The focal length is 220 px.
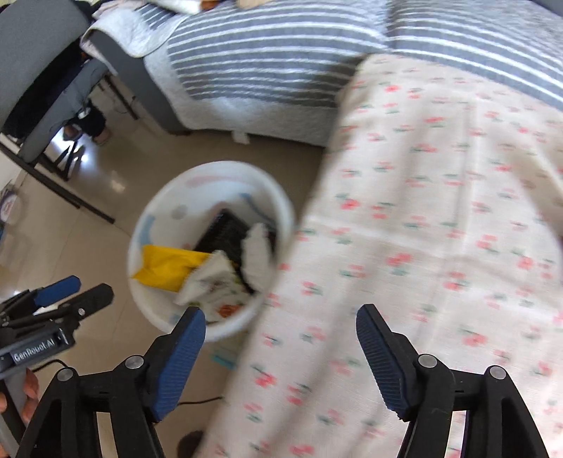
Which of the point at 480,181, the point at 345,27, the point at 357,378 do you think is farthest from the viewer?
the point at 345,27

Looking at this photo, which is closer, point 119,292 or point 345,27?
point 345,27

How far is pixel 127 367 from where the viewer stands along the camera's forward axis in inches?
2.50

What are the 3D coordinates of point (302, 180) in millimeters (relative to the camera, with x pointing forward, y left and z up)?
(571, -46, 126)

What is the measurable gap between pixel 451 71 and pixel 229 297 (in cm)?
38.3

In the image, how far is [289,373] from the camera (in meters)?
0.153

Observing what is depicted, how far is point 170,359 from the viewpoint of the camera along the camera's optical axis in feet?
0.233

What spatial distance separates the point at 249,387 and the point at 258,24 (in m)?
0.469

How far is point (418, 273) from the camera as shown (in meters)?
0.151

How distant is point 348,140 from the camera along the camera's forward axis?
0.702 feet

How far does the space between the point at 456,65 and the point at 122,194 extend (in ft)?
3.234

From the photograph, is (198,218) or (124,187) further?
(124,187)

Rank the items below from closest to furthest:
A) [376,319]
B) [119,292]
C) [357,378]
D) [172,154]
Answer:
[376,319] → [357,378] → [119,292] → [172,154]

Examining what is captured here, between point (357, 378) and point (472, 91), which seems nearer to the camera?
point (357, 378)

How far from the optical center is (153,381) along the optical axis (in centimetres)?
6.1

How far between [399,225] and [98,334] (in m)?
0.828

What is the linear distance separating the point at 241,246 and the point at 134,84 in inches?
25.67

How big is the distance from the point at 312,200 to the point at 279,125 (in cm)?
35.6

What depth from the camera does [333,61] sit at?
298 millimetres

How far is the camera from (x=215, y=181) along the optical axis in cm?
27.4

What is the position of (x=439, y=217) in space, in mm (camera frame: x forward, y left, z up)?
(160, -115, 13)

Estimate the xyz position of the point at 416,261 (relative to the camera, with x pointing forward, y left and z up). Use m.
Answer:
(0.155, -0.091, -0.018)

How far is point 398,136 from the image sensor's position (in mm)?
198
